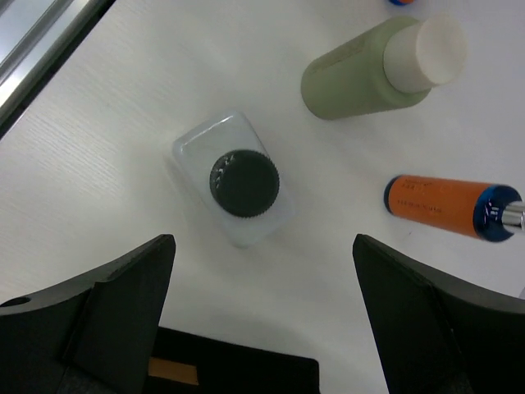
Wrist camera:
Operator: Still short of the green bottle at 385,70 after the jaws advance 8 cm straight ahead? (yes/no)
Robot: yes
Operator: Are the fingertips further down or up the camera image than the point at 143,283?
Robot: up
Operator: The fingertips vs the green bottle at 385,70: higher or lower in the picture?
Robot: lower
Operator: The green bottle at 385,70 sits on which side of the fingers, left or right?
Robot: right
